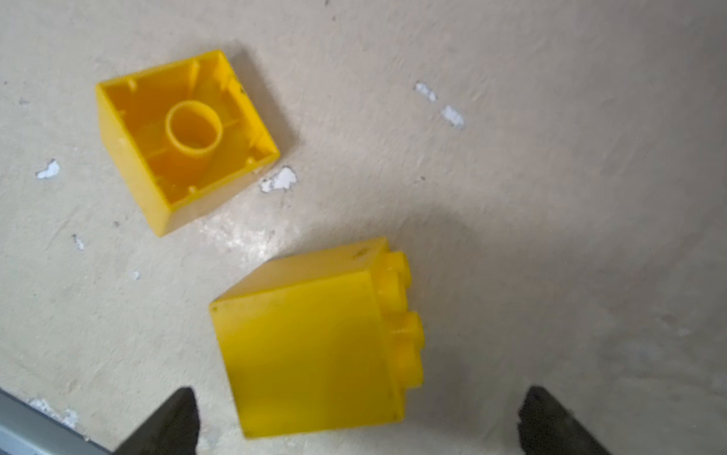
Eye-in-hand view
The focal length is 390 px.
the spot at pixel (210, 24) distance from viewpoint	0.109 meters
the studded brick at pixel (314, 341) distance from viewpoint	0.087 meters
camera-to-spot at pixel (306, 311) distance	0.086 meters
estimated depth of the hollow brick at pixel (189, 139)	0.098 meters
